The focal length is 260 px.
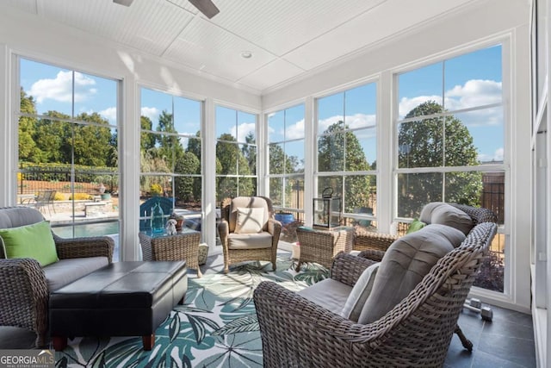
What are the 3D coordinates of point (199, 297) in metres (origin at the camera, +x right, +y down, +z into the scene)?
(-0.80, 1.19, 2.72)

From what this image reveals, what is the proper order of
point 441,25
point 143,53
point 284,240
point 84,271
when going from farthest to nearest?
point 284,240
point 143,53
point 441,25
point 84,271

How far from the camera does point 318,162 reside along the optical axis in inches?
166

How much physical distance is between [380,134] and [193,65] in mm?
2925

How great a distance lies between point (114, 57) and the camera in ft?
11.1

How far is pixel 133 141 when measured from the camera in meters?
3.55

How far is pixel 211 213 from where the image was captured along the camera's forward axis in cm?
438

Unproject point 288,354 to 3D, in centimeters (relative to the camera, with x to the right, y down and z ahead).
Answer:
(6, 80, 122)

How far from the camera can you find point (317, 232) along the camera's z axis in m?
3.28

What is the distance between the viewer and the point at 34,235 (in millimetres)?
2260

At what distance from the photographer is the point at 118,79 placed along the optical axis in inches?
137

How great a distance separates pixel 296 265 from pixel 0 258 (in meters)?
3.08

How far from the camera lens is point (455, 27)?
277cm

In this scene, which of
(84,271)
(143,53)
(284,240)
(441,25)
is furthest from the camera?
(284,240)

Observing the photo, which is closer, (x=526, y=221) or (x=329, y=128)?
(x=526, y=221)

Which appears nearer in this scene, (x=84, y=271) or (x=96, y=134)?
(x=84, y=271)

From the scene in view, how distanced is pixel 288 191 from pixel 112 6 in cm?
344

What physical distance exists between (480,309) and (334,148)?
2.57 metres

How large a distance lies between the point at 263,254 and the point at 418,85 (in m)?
2.89

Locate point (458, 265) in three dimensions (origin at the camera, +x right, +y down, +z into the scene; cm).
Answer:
(58, 26, 82)

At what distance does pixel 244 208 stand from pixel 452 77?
10.1 feet

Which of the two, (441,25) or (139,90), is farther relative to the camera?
(139,90)

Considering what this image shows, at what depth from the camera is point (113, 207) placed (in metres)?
3.45
